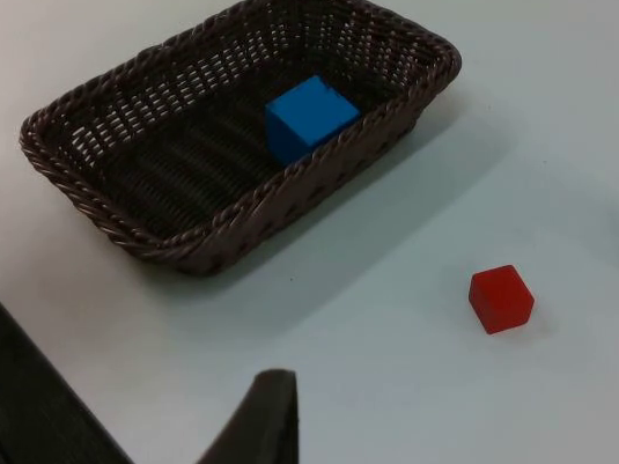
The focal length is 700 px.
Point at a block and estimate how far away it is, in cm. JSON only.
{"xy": [310, 118], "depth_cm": 49.6}
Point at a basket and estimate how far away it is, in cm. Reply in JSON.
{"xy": [306, 188], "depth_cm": 47.2}
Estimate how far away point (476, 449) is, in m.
0.399
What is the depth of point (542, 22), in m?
0.676
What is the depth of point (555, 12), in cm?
68.6
